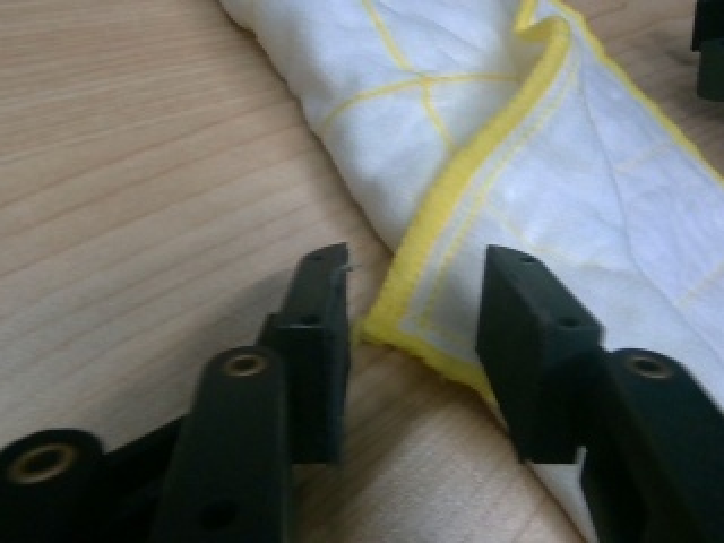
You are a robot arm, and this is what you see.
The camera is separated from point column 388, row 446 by 0.103 m.
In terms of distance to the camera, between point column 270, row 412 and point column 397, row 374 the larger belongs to point column 397, row 374.
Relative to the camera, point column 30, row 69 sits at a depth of 0.120 m.
